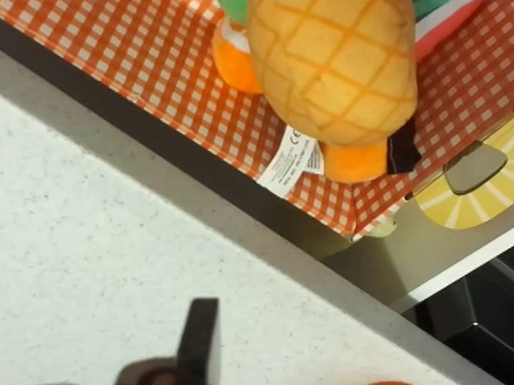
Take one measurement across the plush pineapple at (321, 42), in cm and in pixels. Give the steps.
Physical span: about 7.2 cm
Opposite edges: (250, 45), (414, 39)
Span in the image = sqrt((414 - 250)^2 + (45 - 39)^2) = 164 px
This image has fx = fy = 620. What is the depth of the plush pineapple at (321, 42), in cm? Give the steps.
Depth = focal length * physical span / span in the image = 620 * 7.2 / 164 = 27.2 cm
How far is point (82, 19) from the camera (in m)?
0.312
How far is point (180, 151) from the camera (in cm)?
35.6
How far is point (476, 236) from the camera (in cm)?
40.1
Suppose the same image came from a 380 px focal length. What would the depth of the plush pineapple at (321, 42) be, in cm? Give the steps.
Depth = focal length * physical span / span in the image = 380 * 7.2 / 164 = 16.7 cm
